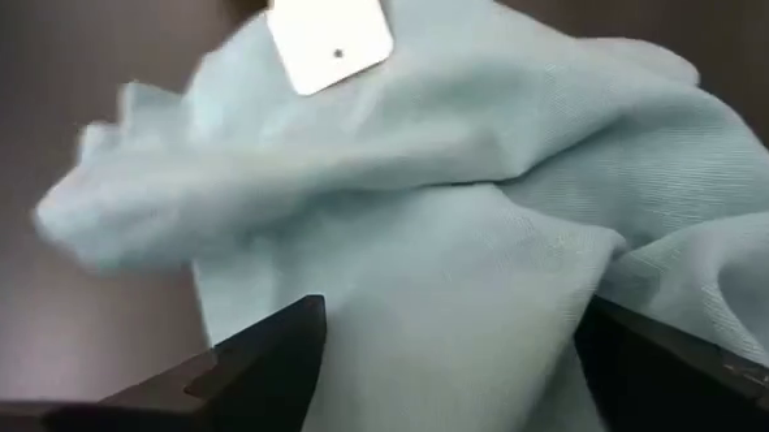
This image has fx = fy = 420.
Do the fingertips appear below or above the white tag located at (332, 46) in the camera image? Below
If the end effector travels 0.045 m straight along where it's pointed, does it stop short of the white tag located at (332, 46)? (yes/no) Yes
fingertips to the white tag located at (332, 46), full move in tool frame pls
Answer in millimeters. 38 mm to the left, 68 mm up, 60 mm forward
